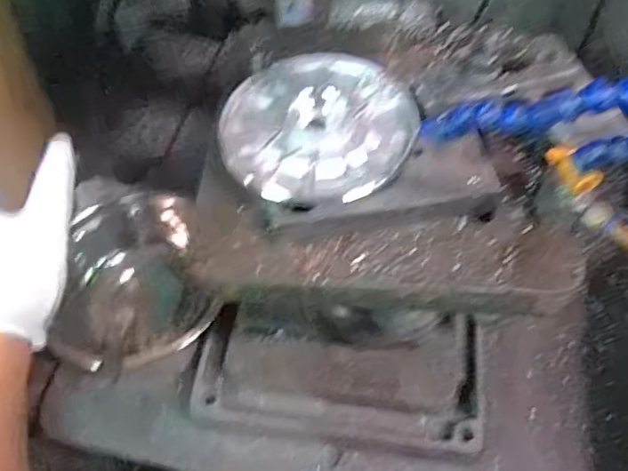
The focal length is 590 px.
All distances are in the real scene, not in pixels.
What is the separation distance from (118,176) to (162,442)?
1.268 feet

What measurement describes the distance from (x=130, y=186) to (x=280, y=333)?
0.353m

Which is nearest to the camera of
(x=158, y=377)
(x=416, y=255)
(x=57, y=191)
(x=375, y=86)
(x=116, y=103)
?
(x=57, y=191)

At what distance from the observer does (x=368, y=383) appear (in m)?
0.600

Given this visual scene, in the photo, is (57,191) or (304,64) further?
(304,64)

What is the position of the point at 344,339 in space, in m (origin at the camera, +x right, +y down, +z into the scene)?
(0.032, 0.107, 0.605)

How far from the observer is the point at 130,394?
2.092 feet

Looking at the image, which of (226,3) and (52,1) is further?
(226,3)

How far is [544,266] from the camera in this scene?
1.258 feet

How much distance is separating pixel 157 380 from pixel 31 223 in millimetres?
347

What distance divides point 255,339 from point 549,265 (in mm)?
342

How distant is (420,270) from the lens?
0.385m

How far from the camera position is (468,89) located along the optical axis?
421mm

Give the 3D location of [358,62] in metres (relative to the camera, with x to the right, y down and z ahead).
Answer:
(0.034, -0.132, 0.448)

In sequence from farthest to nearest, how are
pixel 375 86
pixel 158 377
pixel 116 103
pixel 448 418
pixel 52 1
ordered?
pixel 116 103, pixel 52 1, pixel 158 377, pixel 448 418, pixel 375 86

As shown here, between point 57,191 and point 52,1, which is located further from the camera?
point 52,1

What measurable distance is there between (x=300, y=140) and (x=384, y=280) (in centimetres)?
11.3

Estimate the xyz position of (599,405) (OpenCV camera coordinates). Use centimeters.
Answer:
(31.6, 18.8, 64.7)

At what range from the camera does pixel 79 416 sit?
632 mm

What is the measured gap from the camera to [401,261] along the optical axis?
387 mm

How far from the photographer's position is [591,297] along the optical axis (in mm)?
701

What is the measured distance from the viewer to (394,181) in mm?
403

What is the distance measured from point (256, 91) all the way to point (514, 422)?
17.84 inches
